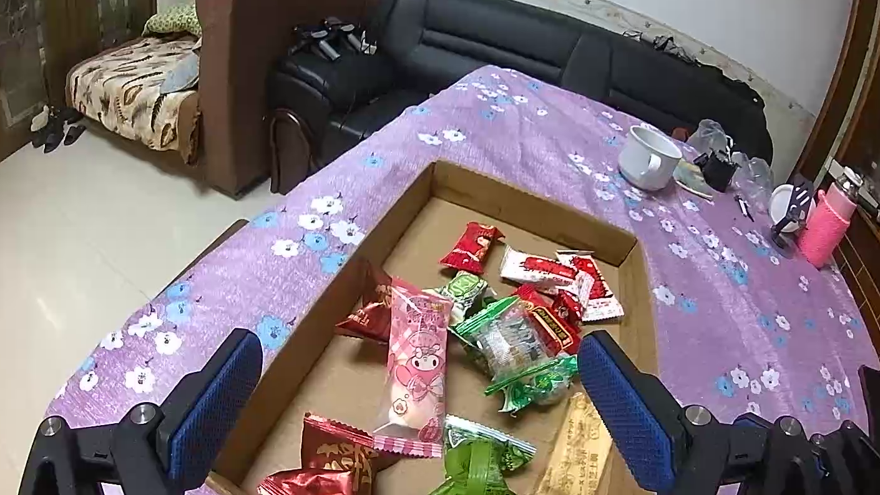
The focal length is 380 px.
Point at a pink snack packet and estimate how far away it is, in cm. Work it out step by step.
Location: (417, 367)
Opposite edges: (387, 365), (446, 370)
Size in the image = √((446 - 387)² + (370 - 365)²) = 59 px
Physical size ≈ 3.1 cm
Depth = focal length × physical size / size in the image = 380 × 3.1 / 59 = 20.0 cm
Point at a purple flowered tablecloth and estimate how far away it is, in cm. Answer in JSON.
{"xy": [488, 127], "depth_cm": 49.9}
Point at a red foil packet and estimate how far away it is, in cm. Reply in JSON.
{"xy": [326, 483], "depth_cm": 13.0}
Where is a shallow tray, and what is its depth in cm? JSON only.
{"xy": [638, 283], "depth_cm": 27.5}
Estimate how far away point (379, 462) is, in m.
0.16
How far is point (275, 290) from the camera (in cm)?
23.7
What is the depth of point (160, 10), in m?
2.33
